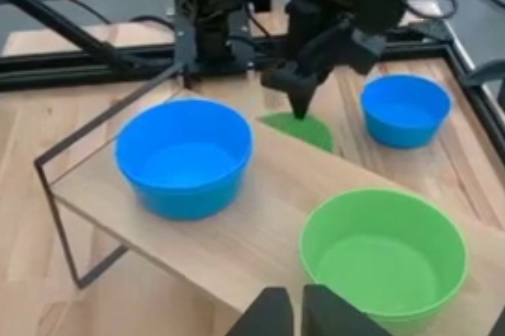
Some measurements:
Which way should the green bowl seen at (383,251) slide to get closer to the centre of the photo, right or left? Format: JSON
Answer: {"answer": "left"}
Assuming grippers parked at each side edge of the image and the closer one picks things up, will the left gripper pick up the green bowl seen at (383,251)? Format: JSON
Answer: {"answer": "no"}
